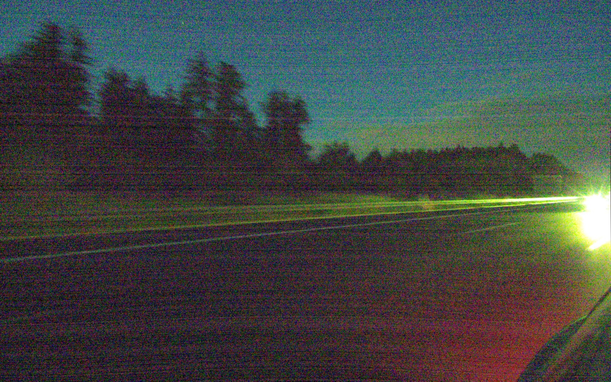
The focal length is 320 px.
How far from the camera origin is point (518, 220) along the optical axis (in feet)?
52.1

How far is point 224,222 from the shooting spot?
13290 mm

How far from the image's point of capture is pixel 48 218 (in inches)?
379

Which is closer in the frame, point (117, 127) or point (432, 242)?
point (432, 242)

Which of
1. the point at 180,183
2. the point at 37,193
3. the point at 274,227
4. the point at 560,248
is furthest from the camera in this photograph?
the point at 180,183

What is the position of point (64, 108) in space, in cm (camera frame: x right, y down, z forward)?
(-3850, -1238, 5127)

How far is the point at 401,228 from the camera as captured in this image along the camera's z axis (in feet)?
40.0

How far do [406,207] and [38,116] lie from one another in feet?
194

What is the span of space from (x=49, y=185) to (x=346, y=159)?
58030mm

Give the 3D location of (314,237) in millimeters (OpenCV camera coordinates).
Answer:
(408, 1491, 9801)

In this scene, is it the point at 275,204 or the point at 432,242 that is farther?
the point at 275,204

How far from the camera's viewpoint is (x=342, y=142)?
6962cm

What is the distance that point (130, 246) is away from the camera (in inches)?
310

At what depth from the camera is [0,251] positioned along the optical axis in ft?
23.5

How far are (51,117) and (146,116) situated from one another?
23577 mm

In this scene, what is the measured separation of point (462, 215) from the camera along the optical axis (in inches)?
755

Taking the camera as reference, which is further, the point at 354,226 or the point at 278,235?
the point at 354,226

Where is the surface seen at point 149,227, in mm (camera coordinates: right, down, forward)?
(-5503, 1403, 11438)

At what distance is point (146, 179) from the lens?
19690 mm

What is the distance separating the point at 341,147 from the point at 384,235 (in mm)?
48950

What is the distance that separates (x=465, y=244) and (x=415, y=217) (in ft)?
27.4

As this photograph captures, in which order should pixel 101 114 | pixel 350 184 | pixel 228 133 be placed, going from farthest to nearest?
1. pixel 101 114
2. pixel 228 133
3. pixel 350 184

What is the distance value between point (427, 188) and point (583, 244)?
95.7 feet
